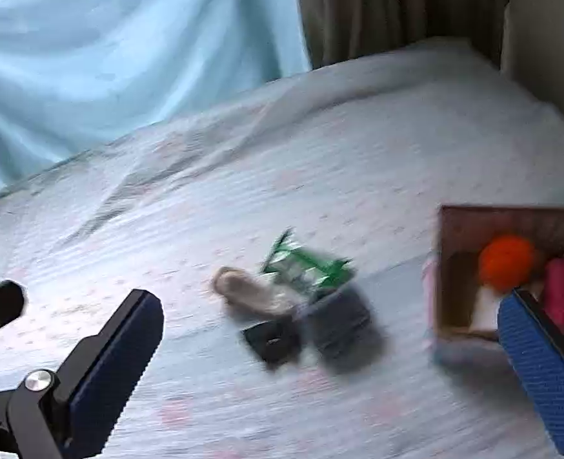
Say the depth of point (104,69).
969 mm

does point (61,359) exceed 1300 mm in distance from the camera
no

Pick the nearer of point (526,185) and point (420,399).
point (420,399)

